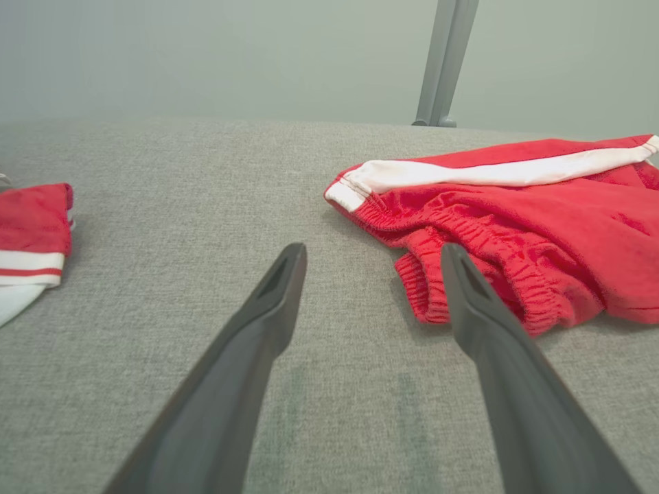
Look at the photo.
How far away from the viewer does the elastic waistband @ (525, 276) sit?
13.6 cm.
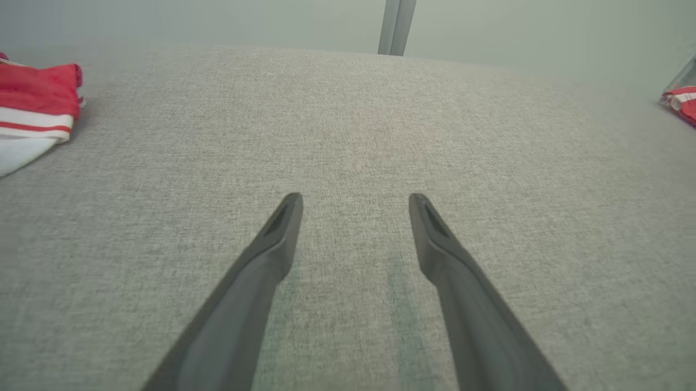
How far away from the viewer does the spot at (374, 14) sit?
59.4 cm.
